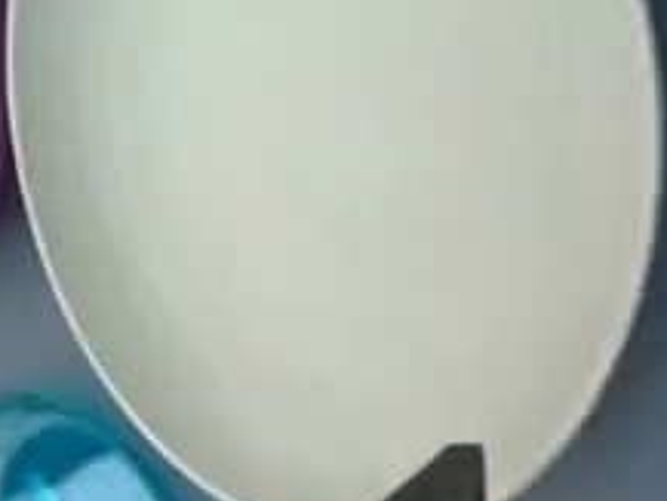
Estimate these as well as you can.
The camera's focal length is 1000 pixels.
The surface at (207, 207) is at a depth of 29 cm.
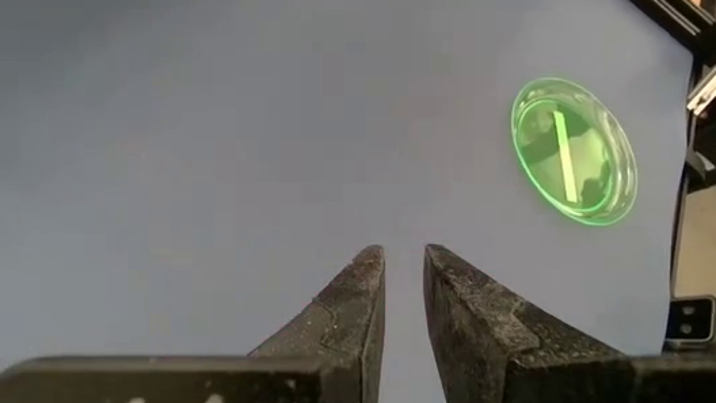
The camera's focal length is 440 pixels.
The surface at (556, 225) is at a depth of 38 cm.
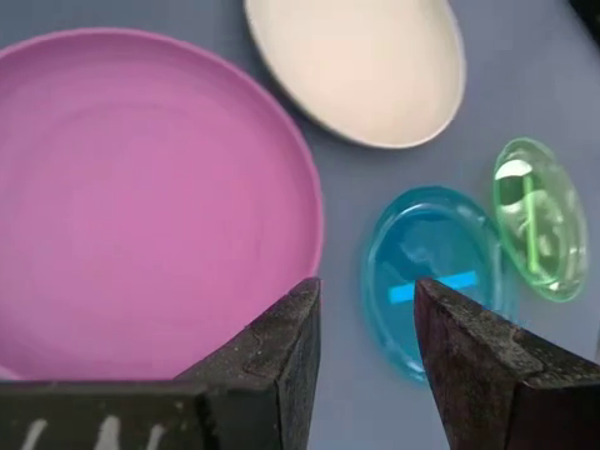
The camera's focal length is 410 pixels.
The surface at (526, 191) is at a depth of 37 cm.
